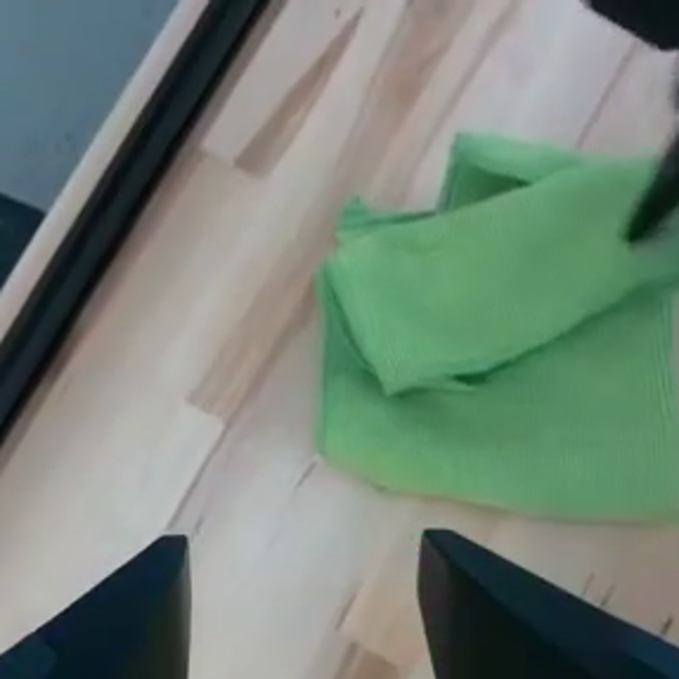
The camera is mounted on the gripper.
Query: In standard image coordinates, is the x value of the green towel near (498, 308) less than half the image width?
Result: No.
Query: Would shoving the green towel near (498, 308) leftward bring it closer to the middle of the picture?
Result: Yes.
